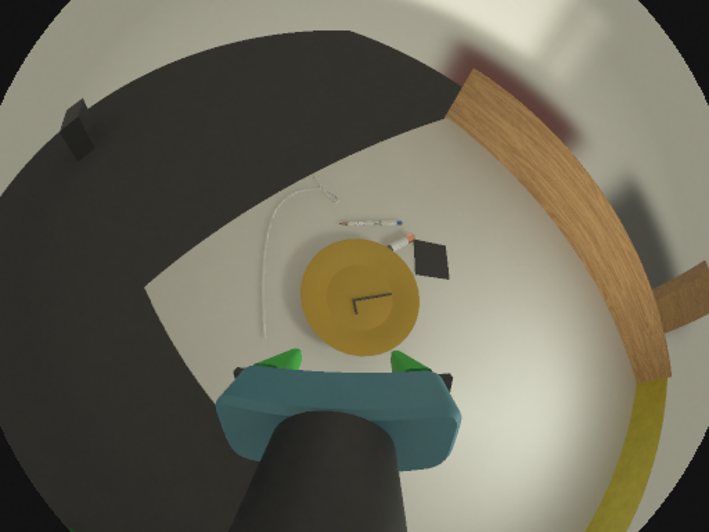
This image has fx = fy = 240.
Estimate depth: the surface at (380, 132).
=> From where the picture was taken, the surface at (380, 132) is about 190.0 cm away.
camera to the tile at (431, 259) distance pls
=> The camera sees the tile at (431, 259) at a depth of 49.7 cm.
Where along the depth axis is the hex key at (367, 298), counting from the camera?
=> The hex key at (367, 298) sits 42.5 cm from the camera.
Which has more distance from the camera: the surface at (582, 281) or the surface at (504, 442)?
=> Of the surface at (504, 442) and the surface at (582, 281), the one with the larger depth is the surface at (582, 281).
At what distance from the camera does the pencil at (371, 223) appear?
=> In camera coordinates, the pencil at (371, 223) has a depth of 49.1 cm.
Which is farther out, the surface at (470, 160) or the battery at (402, 241)?
=> Of the pair the surface at (470, 160) and the battery at (402, 241), the one farther out is the surface at (470, 160).
how far away is the surface at (176, 197) from the camera in this shot
=> The surface at (176, 197) lies at roughly 123.0 cm from the camera.
Depth of the surface at (323, 151) from the viewer?
=> Measured from the camera, the surface at (323, 151) is 163.8 cm away.
